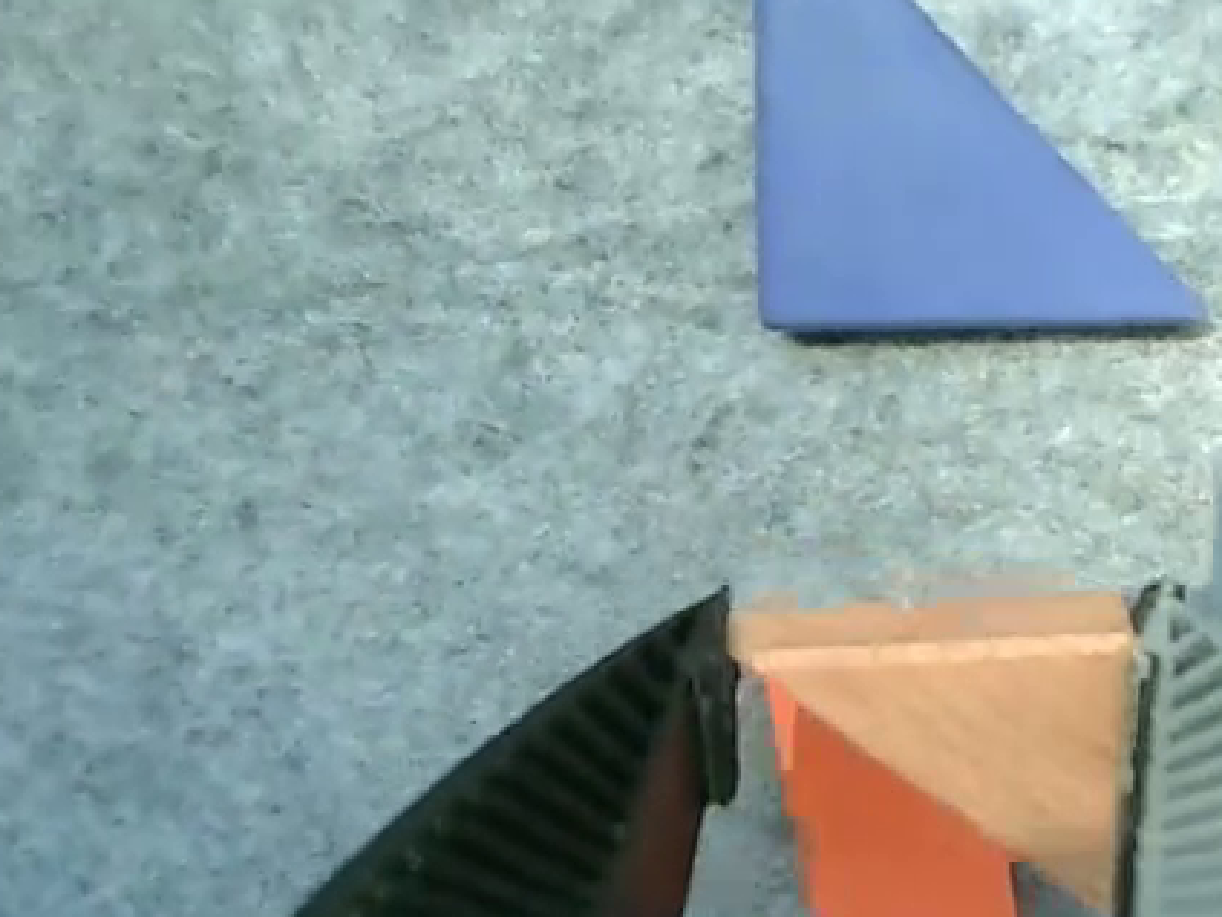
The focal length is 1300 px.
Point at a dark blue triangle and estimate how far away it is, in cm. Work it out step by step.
Position in the image: (915, 162)
Edge pixels: (758, 305), (988, 82)
Size in pixels = √((988 - 758)² + (305 - 82)²) = 320 px
Physical size ≈ 3.2 cm
Depth = focal length × physical size / size in pixels = 1300 × 3.2 / 320 = 13.0 cm
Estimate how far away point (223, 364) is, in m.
0.151
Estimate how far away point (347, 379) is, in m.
0.151
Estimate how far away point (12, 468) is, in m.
0.156
